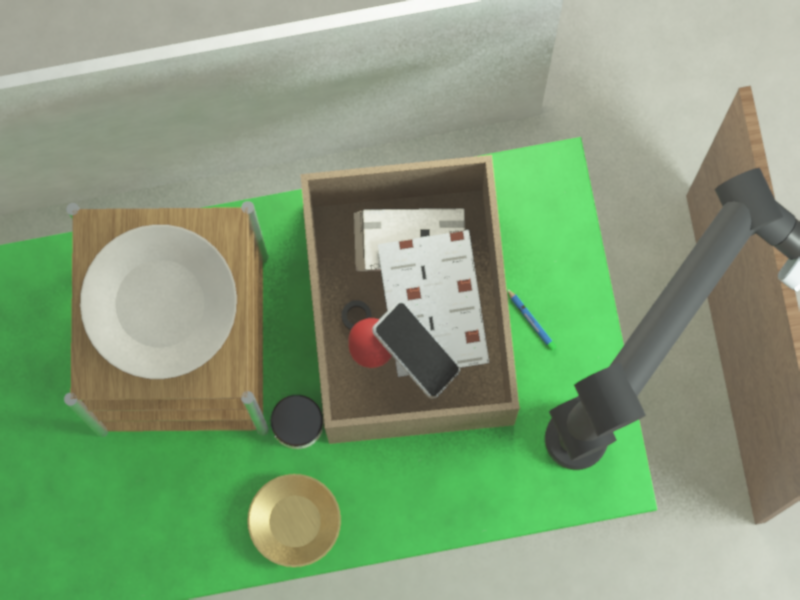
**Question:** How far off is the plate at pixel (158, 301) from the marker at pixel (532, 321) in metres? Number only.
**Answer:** 0.70

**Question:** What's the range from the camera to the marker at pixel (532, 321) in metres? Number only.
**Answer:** 4.43

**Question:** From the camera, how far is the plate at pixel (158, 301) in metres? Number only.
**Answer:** 4.03

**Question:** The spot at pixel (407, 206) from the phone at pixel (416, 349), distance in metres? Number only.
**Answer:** 0.32

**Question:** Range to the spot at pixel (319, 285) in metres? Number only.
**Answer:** 4.37

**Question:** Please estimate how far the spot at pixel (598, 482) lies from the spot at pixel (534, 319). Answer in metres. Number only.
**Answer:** 0.28

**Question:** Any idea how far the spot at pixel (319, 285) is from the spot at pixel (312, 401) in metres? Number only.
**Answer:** 0.19

